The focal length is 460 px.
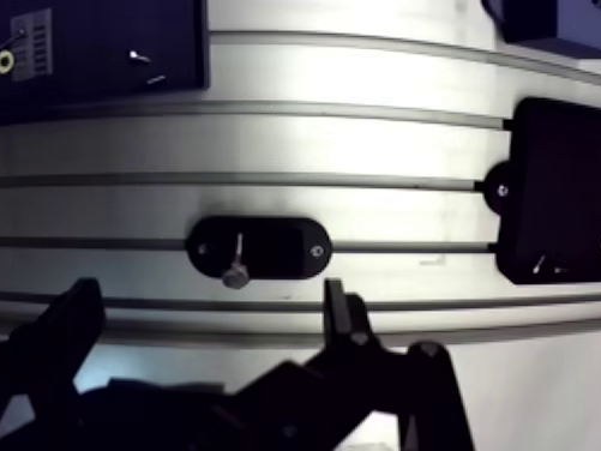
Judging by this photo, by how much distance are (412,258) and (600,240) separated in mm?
185

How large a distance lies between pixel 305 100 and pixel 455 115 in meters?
0.11

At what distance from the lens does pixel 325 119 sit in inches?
12.38

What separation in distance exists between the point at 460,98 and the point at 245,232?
0.604ft

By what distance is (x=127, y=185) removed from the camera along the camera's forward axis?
0.32 meters

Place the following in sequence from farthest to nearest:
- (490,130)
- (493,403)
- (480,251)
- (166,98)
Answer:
(493,403) → (480,251) → (490,130) → (166,98)

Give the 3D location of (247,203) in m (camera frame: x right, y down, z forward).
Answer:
(-0.038, -0.016, 0.328)

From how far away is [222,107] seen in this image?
1.022 ft

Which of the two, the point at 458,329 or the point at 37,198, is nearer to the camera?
the point at 37,198

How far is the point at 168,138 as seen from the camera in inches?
12.21

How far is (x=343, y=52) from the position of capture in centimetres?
30.2

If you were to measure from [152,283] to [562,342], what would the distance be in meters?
0.37

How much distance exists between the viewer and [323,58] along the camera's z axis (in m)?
0.30

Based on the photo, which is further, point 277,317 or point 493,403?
point 493,403

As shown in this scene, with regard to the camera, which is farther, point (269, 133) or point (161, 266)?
point (161, 266)

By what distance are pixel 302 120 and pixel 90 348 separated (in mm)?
214

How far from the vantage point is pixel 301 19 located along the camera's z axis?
293 millimetres

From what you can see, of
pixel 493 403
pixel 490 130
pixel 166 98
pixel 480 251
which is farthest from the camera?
pixel 493 403

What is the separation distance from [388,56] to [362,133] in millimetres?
58

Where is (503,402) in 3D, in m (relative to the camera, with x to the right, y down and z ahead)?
(0.195, 0.168, 0.385)

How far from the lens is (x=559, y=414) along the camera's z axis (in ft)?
1.31

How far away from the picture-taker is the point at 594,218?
34.5cm

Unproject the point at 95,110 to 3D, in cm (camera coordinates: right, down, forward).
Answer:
(-14.8, -8.4, 30.2)
